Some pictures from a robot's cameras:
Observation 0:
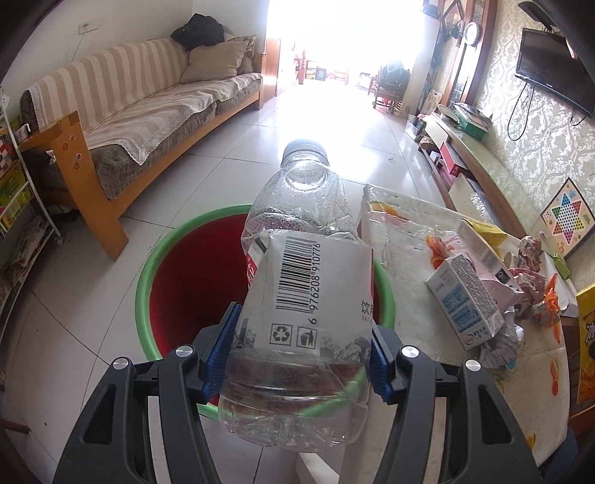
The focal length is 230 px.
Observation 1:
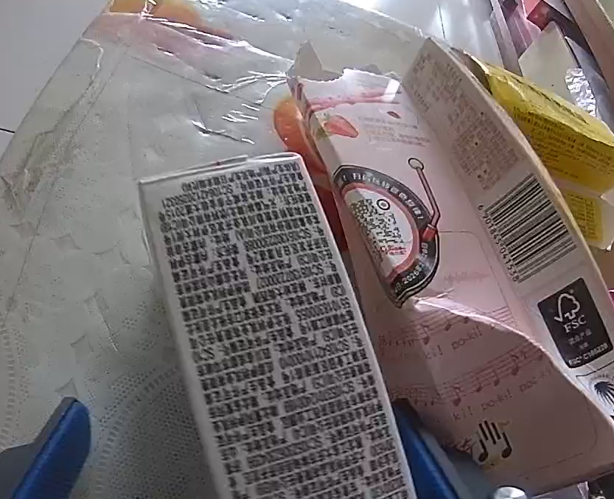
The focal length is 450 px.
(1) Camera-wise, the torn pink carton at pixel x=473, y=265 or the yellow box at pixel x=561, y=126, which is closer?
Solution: The torn pink carton.
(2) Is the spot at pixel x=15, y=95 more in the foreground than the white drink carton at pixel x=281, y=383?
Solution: No.
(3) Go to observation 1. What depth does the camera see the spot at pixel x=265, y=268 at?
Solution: 8.9 cm.
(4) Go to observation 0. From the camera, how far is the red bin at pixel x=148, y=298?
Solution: 17.4 cm.
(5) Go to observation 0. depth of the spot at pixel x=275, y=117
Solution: 176.4 cm.
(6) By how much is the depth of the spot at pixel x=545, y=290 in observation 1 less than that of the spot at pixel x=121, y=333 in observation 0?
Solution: 43.7 cm.
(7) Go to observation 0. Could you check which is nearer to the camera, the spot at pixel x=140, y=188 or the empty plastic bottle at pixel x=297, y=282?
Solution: The empty plastic bottle at pixel x=297, y=282.
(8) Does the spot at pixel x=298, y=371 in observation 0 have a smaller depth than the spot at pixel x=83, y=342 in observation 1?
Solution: Yes.
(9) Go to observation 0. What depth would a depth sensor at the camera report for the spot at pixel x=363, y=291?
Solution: 8.4 cm.
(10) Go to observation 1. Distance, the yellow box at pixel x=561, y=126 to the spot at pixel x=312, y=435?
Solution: 16.7 cm.
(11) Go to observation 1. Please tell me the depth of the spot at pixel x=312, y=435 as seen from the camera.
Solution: 7.8 cm.
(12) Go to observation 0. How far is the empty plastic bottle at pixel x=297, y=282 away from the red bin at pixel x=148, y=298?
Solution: 17.0 cm.
